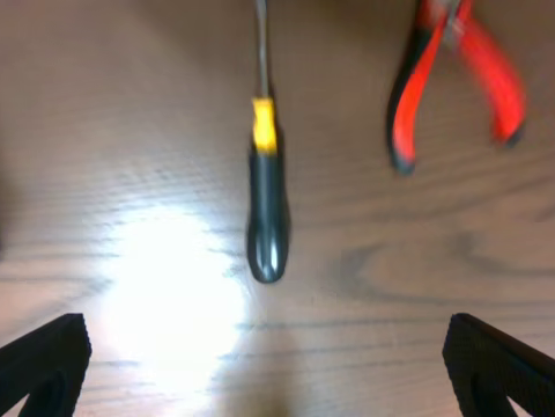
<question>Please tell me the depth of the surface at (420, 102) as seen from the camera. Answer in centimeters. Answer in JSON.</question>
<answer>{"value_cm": 20.2}</answer>
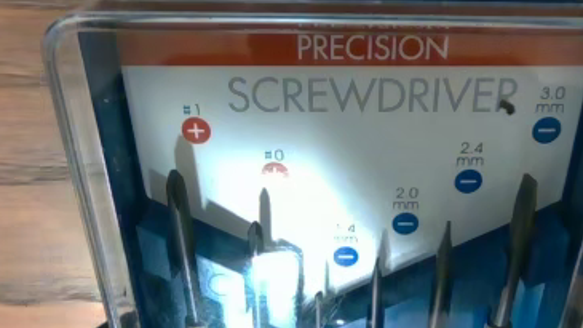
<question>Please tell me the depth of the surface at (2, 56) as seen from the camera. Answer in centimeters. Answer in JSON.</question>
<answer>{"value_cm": 8.0}</answer>
